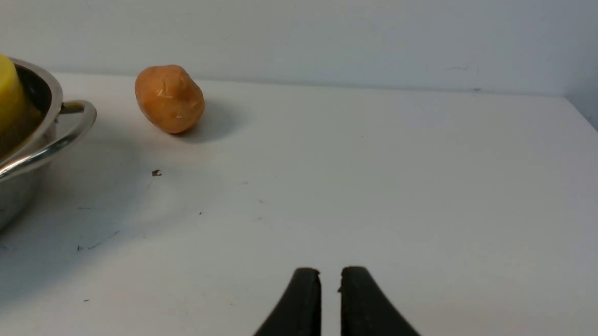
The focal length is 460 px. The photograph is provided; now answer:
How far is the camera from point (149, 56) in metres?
0.577

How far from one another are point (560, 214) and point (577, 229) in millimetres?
20

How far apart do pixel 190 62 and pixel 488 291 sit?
1.419ft

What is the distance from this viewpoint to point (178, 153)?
1.441 ft

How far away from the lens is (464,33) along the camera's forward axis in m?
0.529

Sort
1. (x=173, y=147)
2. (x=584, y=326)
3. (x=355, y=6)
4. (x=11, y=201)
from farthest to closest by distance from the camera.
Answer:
(x=355, y=6), (x=173, y=147), (x=11, y=201), (x=584, y=326)

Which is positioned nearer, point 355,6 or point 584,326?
point 584,326

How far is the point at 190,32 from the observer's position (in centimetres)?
55.6

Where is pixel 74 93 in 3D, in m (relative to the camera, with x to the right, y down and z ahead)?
(-0.254, -0.084, 0.543)

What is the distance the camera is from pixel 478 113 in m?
0.518

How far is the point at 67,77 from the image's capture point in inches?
22.94

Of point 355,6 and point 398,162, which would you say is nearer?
point 398,162

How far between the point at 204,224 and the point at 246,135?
0.452 ft

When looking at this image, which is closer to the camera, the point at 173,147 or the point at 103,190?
the point at 103,190

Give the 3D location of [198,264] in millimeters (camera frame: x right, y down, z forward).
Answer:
(-68, 66, 318)

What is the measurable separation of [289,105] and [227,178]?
156 millimetres

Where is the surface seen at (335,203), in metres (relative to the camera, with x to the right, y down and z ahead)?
(0.029, 0.029, 0.377)

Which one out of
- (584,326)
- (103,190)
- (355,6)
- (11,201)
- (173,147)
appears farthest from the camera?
(355,6)

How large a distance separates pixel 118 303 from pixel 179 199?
0.108 meters

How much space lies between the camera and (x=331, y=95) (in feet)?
1.812

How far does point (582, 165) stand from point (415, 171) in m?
0.161

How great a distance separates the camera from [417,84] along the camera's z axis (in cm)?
56.9

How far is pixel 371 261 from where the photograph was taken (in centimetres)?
32.2
